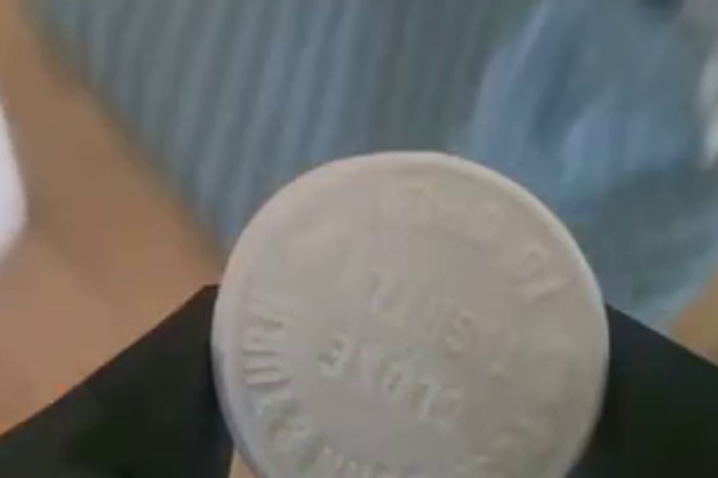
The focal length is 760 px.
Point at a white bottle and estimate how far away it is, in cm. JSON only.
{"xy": [411, 348], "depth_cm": 8.7}
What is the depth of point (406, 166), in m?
0.089
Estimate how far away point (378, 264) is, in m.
0.088
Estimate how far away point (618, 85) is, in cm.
32.5
